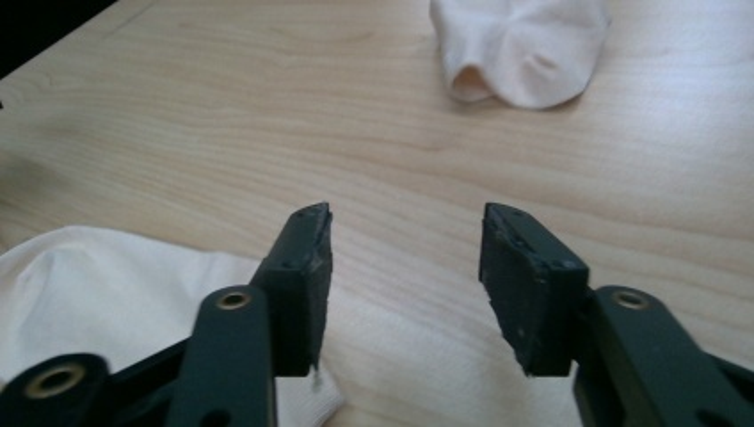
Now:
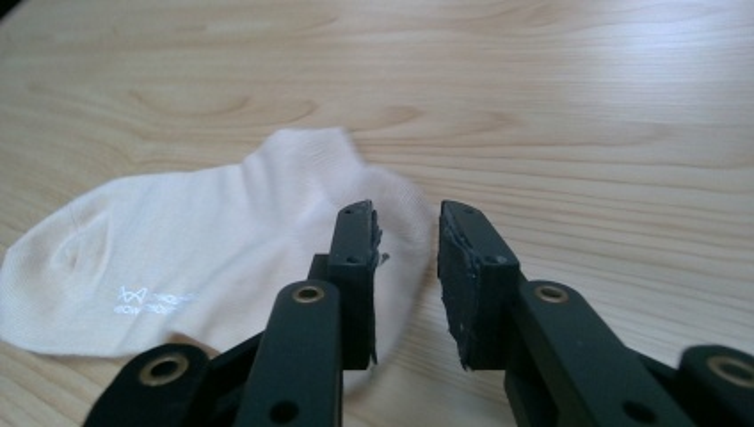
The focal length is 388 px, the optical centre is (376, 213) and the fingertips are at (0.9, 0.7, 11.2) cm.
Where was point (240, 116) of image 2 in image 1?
[366, 43]
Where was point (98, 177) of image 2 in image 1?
[253, 74]
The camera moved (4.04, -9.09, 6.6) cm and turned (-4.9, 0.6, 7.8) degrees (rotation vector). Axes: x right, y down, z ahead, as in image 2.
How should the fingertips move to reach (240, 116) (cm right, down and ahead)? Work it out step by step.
In image 1: (366, 43)
Lens distortion: small
Corrected for the turn = (366, 43) rotated by (4.9, -0.6, -7.8) degrees = (335, 5)
Disparity in y = 5 - 116 = -111 px
Pixels from centre = 5 - 213 = -208 px
Depth = (focal length · move down - pixels from centre · move ahead) / disparity = (388 · (-9.09) - (-208) · 6.6) / (-111) = (-3526.92 - (-1372.8)) / (-111) = -2154.12 / (-111) = 19.4 cm
Right of the camera = (x - centre x) · depth / focal length = (240 - 376) · 19.4 / 388 = -6.8 cm
Down from the camera = (y - centre y) · depth / focal length = (116 - 213) · 19.4 / 388 = -4.8 cm
From the fingertips = (right, down, depth) - fingertips = (-6.8, -4.8, 19.4) - (0.9, 0.7, 11.2) = (-7.7, -5.5, 8.2) cm
If I closed now, would that point be between the fingertips? no
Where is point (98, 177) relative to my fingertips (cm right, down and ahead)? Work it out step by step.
In image 1: (253, 74)
Lens distortion: small
Corrected for the turn = (253, 74) rotated by (4.9, -0.6, -7.8) degrees = (224, 54)
Disparity in x = 224 - 98 = 126 px
Pixels from centre = 224 - 376 = -152 px
Depth = (focal length · move right - pixels from centre · move ahead) / disparity = (388 · 4.04 - (-152) · 6.6) / 126 = (1567.52 - (-1003.2)) / 126 = 2570.72 / 126 = 20.4 cm
Right of the camera ≈ -14.8 cm
Down from the camera ≈ -1.9 cm
From the fingertips = (right, down, depth) - fingertips = (-14.8, -1.9, 20.4) - (0.9, 0.7, 11.2) = (-15.7, -2.6, 9.2) cm
If I closed now, would that point be between the fingertips? no
